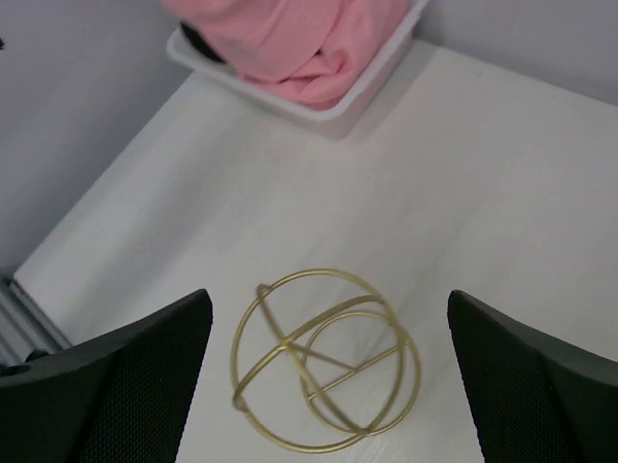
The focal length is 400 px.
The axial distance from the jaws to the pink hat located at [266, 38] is 43.2 centimetres.
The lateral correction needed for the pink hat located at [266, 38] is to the left.
